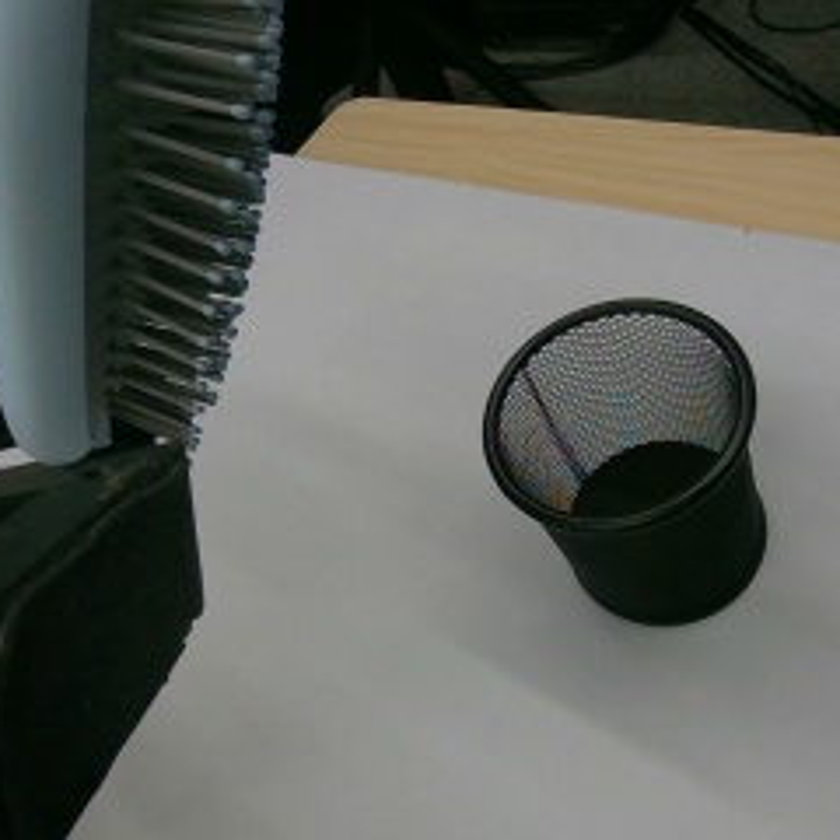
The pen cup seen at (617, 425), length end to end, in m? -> 0.124
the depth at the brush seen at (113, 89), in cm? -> 10.6
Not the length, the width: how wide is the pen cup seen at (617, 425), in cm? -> 8.0
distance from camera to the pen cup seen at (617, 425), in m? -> 0.327
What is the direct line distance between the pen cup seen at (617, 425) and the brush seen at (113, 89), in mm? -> 250
